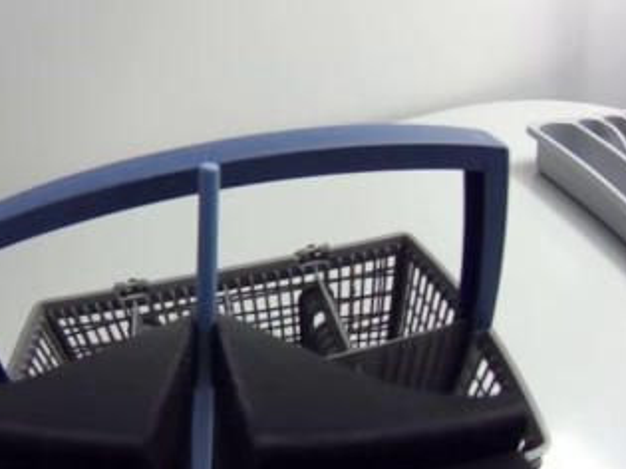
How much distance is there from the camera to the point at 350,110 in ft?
2.239

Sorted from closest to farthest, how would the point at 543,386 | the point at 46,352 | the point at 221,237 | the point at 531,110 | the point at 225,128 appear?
the point at 46,352 < the point at 543,386 < the point at 221,237 < the point at 225,128 < the point at 531,110

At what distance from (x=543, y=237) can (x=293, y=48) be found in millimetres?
406

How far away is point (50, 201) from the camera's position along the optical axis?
4.29 inches

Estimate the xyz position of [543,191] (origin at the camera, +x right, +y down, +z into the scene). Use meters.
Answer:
(0.291, -0.047, 0.508)

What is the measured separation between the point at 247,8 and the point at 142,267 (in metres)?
0.358

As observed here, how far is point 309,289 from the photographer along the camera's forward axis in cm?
25.1

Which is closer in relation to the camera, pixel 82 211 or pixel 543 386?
pixel 82 211

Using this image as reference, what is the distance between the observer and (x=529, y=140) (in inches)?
24.91

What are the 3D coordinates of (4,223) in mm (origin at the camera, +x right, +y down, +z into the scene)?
(-87, -2, 107)

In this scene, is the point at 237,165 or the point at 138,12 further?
the point at 138,12

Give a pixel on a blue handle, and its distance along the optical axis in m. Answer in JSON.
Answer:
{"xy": [342, 146], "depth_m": 0.125}

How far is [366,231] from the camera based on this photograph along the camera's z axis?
0.465 m

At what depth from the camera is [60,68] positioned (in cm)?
45.9

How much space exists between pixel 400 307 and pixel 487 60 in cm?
67.5

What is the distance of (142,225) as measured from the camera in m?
0.497

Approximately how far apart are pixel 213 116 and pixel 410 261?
42.0 centimetres

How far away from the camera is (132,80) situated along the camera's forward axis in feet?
1.676
